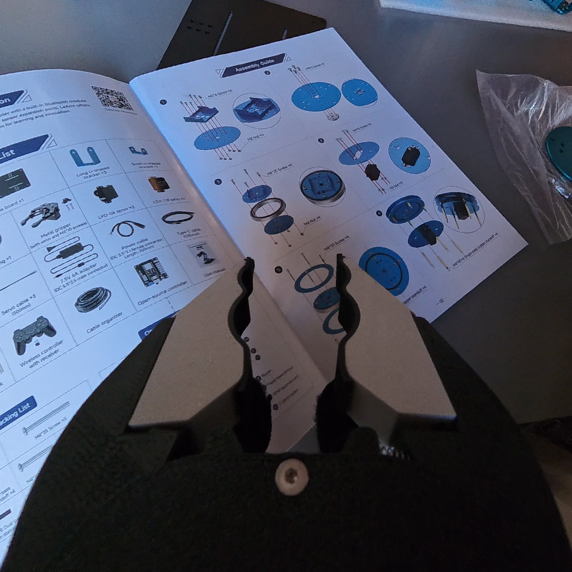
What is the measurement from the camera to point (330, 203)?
21.2 cm

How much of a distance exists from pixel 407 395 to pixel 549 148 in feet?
1.149

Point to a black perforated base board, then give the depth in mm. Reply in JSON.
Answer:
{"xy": [240, 23], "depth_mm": 268}

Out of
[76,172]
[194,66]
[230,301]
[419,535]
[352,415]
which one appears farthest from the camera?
[194,66]

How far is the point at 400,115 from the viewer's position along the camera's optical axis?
25.5 centimetres

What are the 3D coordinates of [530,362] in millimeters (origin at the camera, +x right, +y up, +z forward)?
(177, -55, 191)

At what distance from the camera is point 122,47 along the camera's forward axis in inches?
9.46

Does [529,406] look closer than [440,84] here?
Yes

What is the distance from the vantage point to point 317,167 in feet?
0.730

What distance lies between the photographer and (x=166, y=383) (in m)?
0.072

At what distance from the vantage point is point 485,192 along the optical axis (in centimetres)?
23.7

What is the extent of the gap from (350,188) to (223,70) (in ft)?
0.504

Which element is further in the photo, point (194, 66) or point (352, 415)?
point (194, 66)

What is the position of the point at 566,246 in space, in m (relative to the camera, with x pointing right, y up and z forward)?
(0.245, 0.035, 0.229)

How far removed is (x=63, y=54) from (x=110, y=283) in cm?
21.7

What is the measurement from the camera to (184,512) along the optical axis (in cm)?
4.6

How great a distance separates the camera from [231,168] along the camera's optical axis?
8.28 inches

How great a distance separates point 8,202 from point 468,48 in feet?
1.476

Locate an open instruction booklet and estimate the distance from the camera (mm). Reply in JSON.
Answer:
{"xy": [168, 184], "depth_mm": 189}
